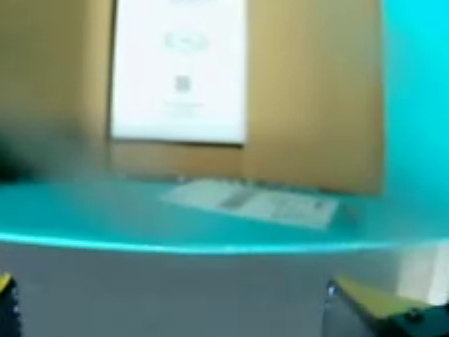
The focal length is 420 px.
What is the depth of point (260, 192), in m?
0.310
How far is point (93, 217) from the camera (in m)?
0.216
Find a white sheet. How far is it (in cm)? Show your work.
Position in the image: (180, 50)
Edges: (113, 47), (245, 50)
Apparent span = sqrt((245 - 113)^2 + (50 - 47)^2) = 132 px
Physical span ≈ 11.2 cm
Depth = focal length * physical span / apparent span = 420 * 11.2 / 132 = 35.6 cm
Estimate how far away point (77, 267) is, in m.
0.350
